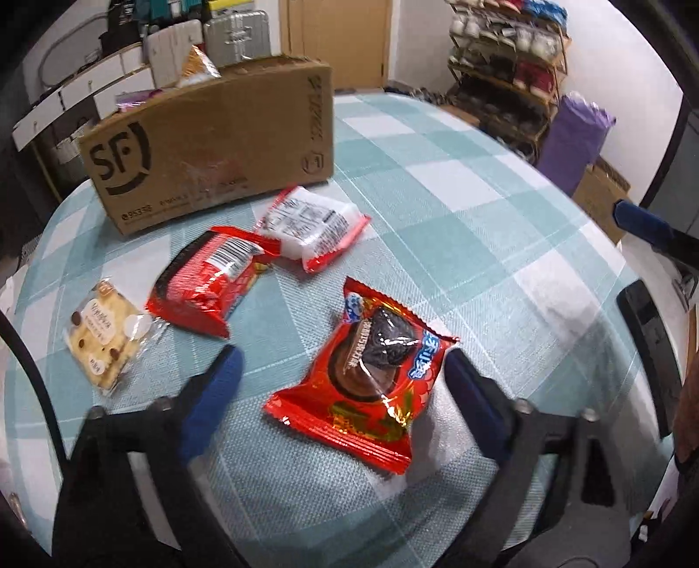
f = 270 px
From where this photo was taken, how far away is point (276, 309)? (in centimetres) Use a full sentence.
The distance from the camera to point (276, 309) is 18 centimetres.
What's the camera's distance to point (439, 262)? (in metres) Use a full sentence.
The distance from the camera to point (439, 262) is 0.21 metres.
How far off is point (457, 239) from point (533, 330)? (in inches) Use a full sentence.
The direct distance between point (533, 330) and point (457, 239) works out to 4 inches.
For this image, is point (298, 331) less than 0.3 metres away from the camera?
yep
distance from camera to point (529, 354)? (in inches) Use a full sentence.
The camera sees point (529, 354) at a depth of 6 inches.
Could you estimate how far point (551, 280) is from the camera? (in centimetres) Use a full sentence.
In this image, the depth of point (551, 280) is roughly 20 centimetres.
